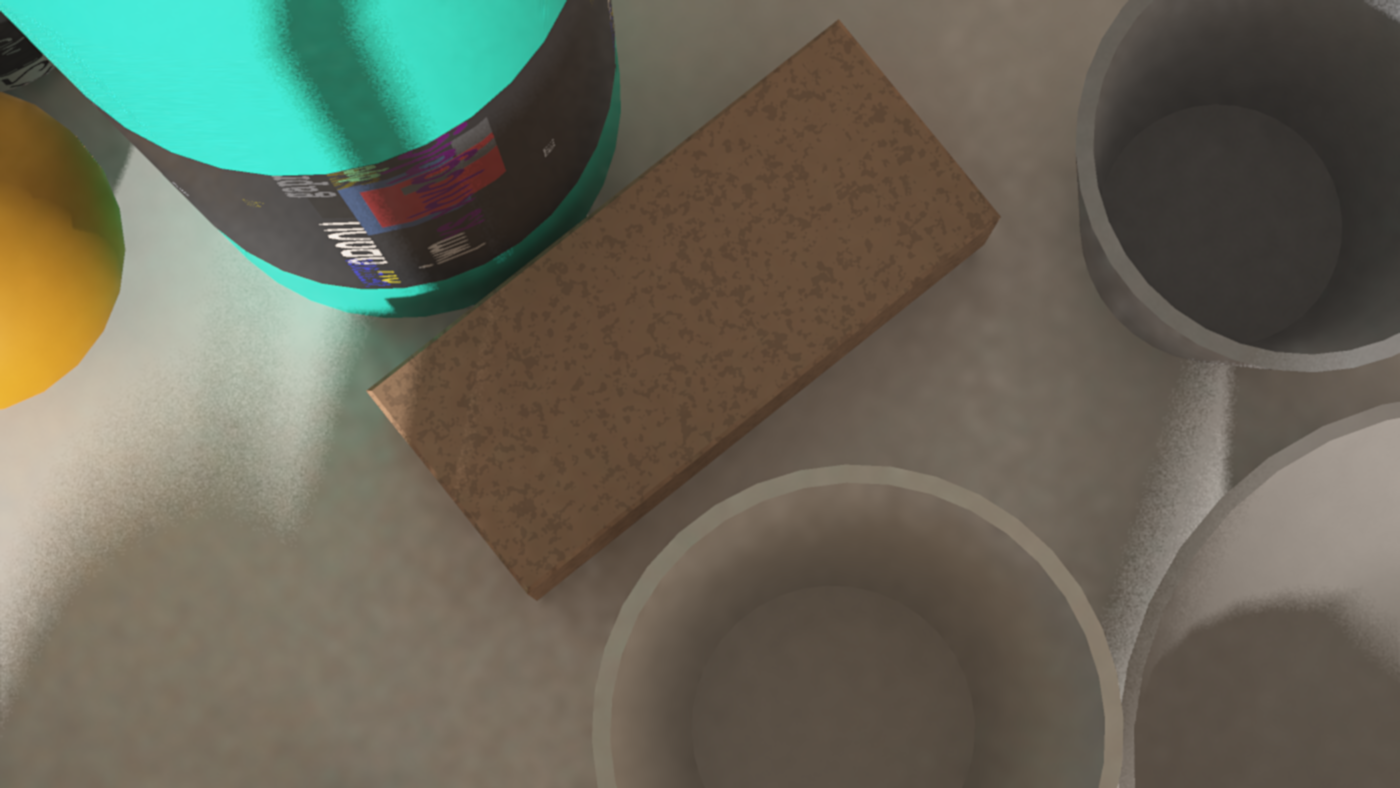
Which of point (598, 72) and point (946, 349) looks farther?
point (946, 349)

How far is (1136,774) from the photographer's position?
1.776 ft

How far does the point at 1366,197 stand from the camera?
0.568 meters

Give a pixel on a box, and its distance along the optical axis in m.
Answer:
(686, 310), 0.549 m

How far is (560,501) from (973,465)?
3.44 inches

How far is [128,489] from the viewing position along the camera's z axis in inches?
22.83

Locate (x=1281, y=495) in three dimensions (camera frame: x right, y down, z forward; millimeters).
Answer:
(109, 19, 554)

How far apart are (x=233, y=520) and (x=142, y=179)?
0.071 metres

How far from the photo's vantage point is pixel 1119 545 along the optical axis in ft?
1.899

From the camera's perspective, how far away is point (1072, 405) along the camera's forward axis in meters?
0.582

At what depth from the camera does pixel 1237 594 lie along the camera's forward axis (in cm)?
56.3

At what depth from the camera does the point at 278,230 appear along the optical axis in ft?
1.587

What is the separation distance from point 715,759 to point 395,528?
0.254ft

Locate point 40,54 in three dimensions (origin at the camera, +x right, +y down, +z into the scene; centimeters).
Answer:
(-12.8, -6.6, 57.2)

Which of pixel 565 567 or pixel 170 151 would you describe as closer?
pixel 170 151

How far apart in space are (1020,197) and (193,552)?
178mm

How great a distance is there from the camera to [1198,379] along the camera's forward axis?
0.582m

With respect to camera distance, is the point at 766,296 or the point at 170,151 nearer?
the point at 170,151
